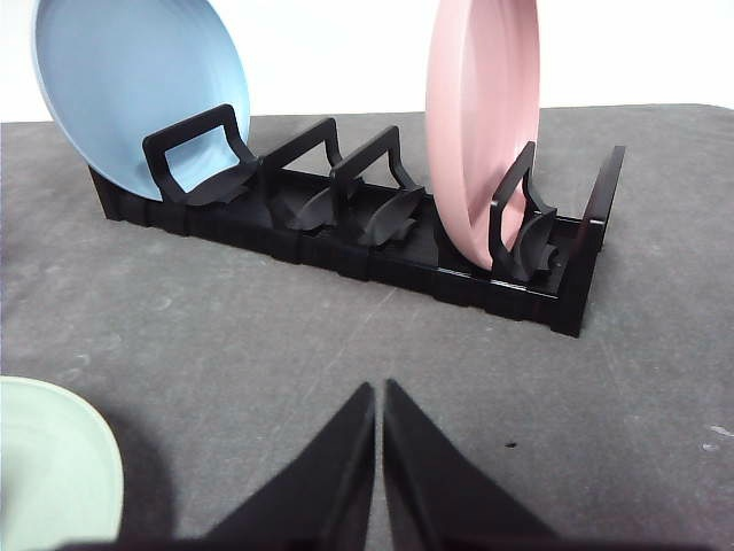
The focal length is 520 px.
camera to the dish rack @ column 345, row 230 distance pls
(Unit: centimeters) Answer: 36.4
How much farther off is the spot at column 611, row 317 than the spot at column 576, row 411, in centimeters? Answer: 6.2
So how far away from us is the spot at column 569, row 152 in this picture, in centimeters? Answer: 56.3
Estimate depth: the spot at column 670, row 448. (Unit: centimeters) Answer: 24.7
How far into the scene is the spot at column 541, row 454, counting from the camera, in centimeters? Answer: 24.7
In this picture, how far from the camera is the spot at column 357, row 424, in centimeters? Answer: 10.2
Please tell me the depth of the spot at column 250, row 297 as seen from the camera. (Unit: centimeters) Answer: 35.9
